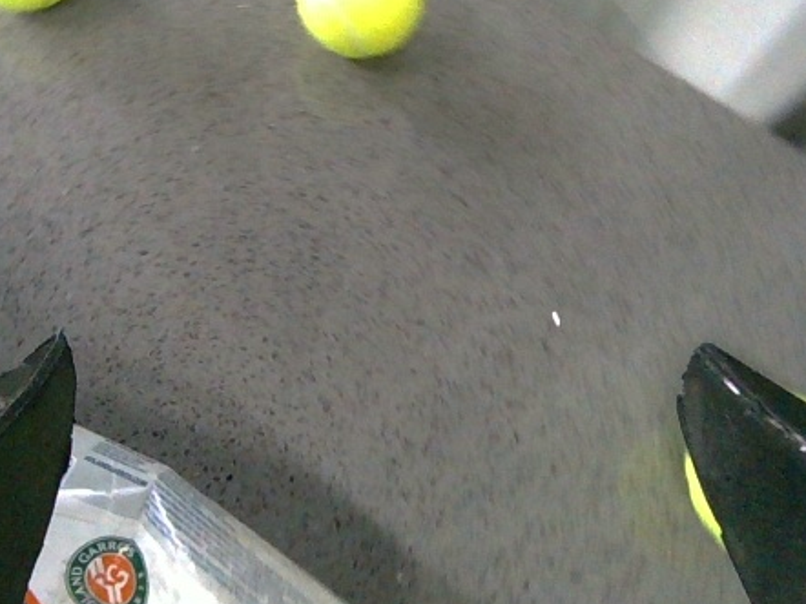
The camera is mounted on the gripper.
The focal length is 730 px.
Projected onto the approach axis, the distance from the fingertips to the can at column 143, row 551 comes to 7 cm.
The planar move that aligns the end effector with the can at column 143, row 551 is 6 cm left and 15 cm down.
